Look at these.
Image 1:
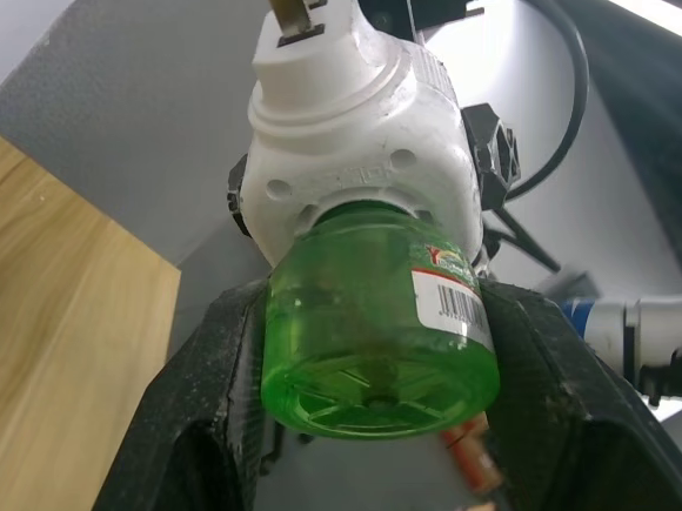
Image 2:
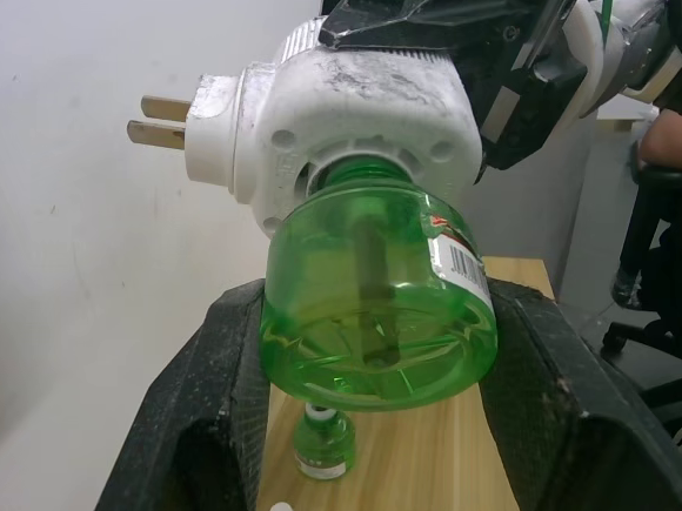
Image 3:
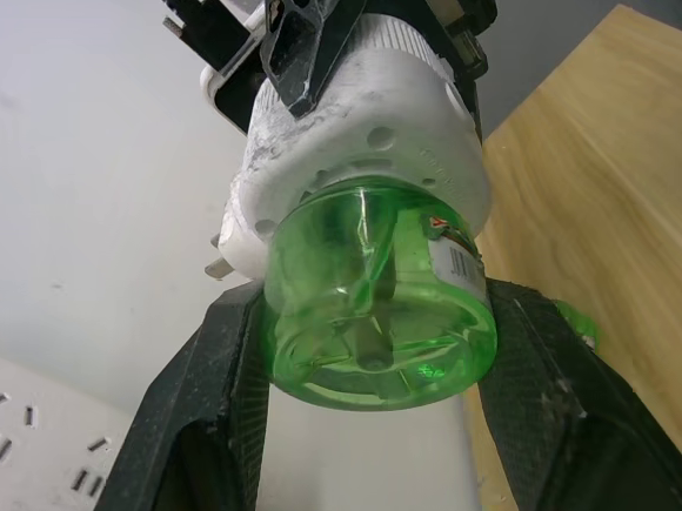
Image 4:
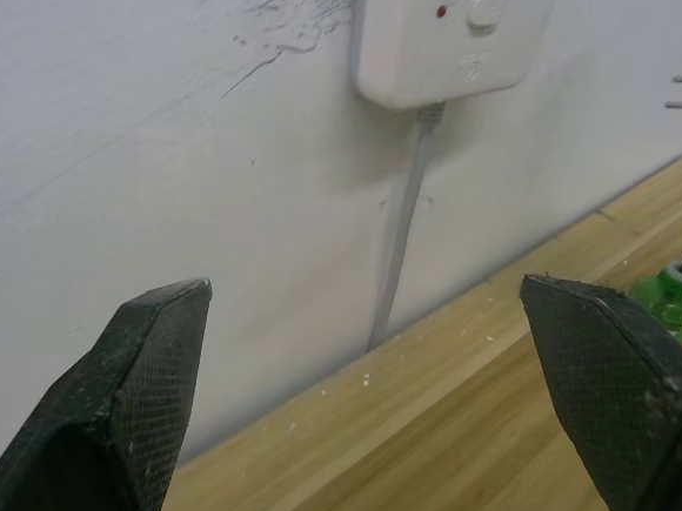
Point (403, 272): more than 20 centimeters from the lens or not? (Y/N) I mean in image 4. Y
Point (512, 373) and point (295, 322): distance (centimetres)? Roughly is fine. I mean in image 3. ~4 centimeters
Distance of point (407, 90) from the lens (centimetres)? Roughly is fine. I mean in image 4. ~18 centimeters
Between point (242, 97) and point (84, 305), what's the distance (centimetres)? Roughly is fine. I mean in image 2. ~20 centimeters
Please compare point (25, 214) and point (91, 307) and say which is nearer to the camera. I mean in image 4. Point (25, 214)
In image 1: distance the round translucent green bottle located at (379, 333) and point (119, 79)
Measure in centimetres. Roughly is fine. ~78 centimeters
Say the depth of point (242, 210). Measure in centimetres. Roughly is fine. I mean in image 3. ~10 centimeters
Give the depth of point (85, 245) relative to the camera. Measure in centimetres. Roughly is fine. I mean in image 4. ~17 centimeters
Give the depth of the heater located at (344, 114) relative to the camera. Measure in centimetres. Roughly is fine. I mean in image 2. ~10 centimeters
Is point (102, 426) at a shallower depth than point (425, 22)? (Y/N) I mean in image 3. N
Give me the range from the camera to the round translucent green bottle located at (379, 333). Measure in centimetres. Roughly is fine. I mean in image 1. ~7 centimeters
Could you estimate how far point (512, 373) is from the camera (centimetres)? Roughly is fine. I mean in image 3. ~8 centimeters
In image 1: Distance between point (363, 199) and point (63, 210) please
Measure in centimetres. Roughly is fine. ~47 centimeters
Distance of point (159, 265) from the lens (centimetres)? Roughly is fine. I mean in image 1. ~54 centimeters
